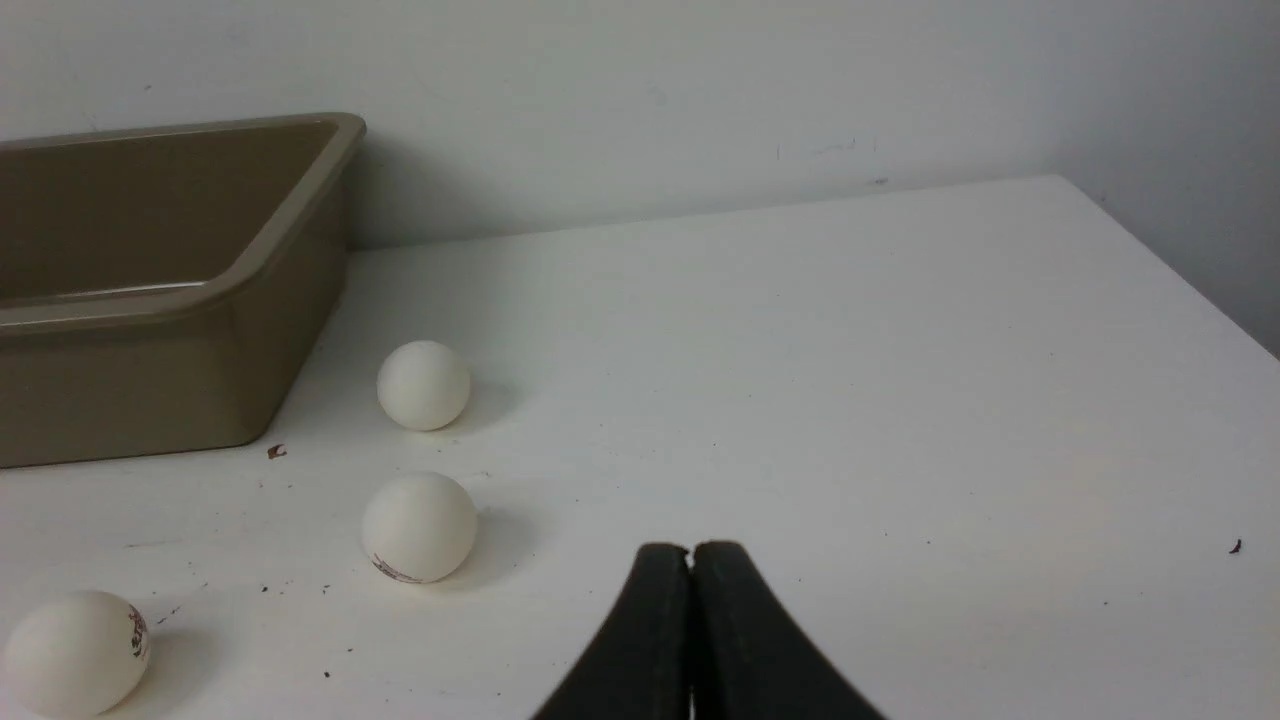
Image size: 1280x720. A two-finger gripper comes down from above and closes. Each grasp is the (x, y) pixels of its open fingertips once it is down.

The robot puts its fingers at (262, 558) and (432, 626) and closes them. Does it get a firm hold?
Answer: No

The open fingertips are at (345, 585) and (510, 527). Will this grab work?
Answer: Yes

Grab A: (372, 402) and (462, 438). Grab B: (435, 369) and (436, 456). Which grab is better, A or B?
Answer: B

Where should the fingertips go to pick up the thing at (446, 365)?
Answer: [[423, 465], [478, 362]]

